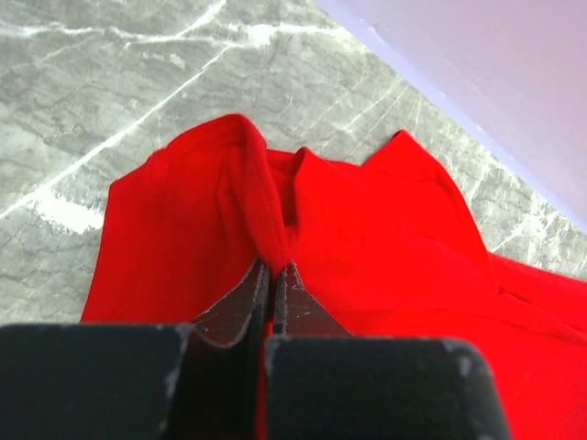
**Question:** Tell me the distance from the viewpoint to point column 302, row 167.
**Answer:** 20.9 centimetres

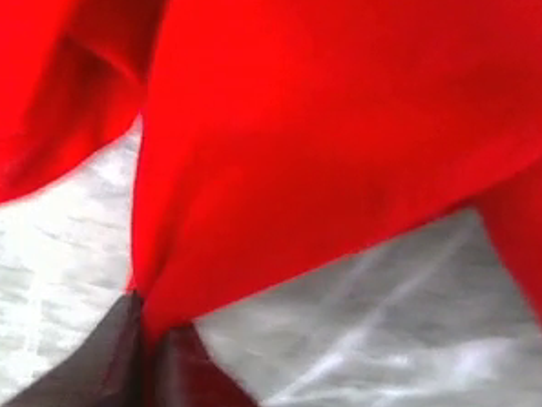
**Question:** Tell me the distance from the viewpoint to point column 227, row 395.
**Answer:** 9.3 centimetres

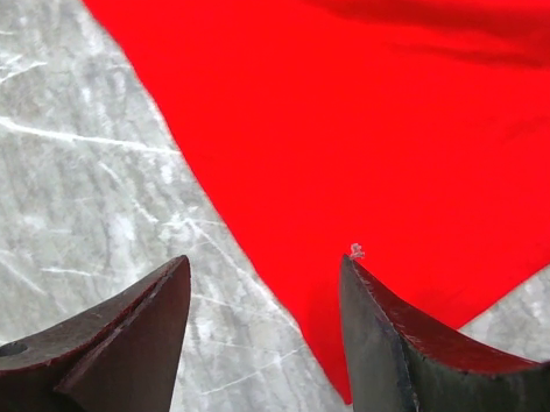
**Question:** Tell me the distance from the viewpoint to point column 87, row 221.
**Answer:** 25.6 centimetres

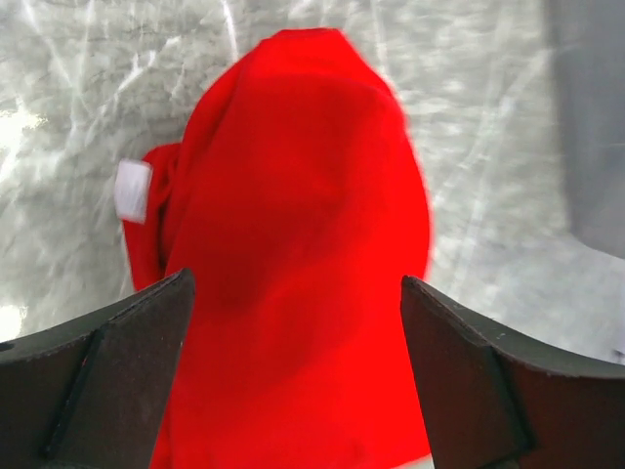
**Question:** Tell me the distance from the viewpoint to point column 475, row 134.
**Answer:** 33.9 centimetres

